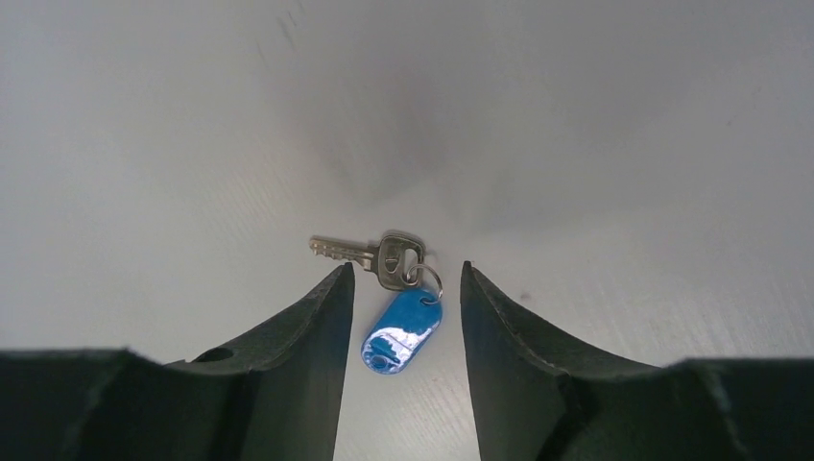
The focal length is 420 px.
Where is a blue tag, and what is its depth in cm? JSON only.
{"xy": [408, 322], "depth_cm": 18.0}
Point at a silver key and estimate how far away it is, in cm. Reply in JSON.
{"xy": [380, 258], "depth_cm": 18.4}
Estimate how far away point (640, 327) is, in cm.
16.1
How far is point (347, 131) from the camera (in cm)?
17.4
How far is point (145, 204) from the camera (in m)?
0.215
